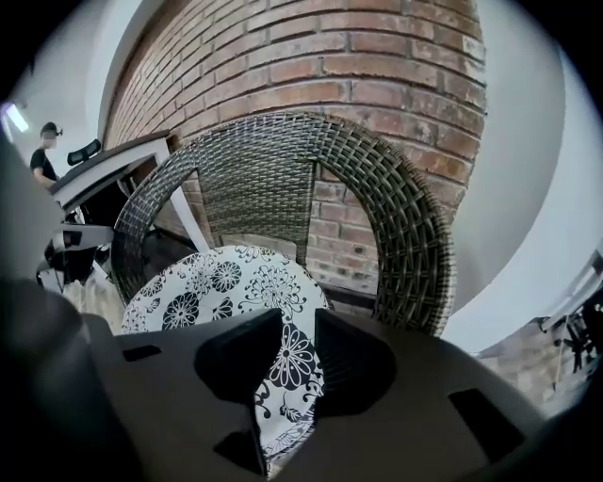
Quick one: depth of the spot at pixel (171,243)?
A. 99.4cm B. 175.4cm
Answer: A.
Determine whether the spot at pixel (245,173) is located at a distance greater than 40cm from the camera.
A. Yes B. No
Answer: B.
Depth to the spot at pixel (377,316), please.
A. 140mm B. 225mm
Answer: A.
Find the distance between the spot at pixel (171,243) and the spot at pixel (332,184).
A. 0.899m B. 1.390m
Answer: B.
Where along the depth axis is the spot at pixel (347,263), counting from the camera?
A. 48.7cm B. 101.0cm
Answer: A.
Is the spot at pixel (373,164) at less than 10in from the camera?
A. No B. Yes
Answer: B.
